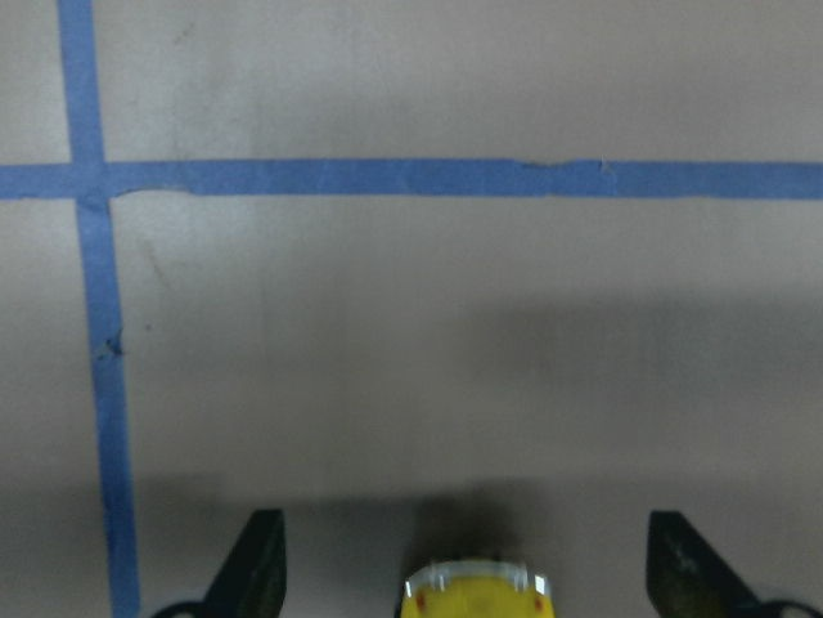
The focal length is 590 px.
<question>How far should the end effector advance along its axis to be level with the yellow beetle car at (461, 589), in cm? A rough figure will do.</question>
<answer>1 cm.</answer>
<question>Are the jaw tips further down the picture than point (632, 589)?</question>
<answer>No.</answer>
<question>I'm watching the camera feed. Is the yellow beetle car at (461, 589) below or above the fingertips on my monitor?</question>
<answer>Below.</answer>
